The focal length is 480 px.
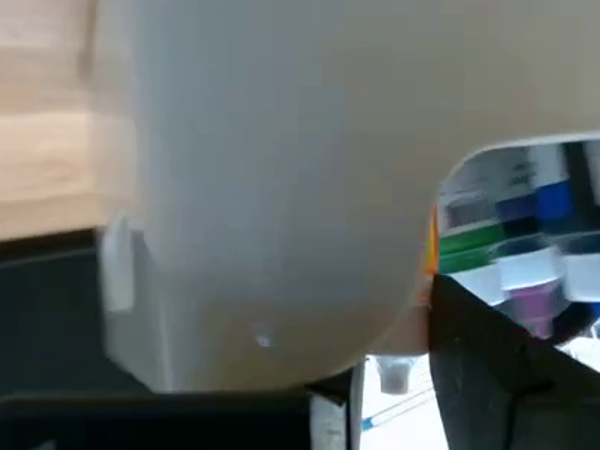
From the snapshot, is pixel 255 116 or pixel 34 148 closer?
pixel 255 116

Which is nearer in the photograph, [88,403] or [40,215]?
[88,403]

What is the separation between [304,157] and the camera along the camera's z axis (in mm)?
78

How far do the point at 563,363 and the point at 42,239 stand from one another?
402 mm

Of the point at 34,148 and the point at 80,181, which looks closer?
the point at 34,148

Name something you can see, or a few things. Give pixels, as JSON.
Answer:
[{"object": "orange bottle", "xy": [433, 244]}]

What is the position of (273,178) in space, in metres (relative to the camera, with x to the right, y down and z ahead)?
(-0.004, -0.008, 0.078)

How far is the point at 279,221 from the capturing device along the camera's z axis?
77mm

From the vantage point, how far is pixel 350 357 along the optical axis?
0.228 feet

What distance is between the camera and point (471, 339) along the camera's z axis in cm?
7.2

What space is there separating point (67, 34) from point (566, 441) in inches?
5.04

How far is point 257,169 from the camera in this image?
0.078m

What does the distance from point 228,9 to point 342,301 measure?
0.051 metres

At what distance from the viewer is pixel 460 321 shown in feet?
0.258

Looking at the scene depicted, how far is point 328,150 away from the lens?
7.8 cm

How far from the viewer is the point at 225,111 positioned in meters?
0.079

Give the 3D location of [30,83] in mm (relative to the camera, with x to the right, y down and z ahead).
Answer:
(-74, -39, 139)

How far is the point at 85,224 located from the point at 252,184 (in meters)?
0.317
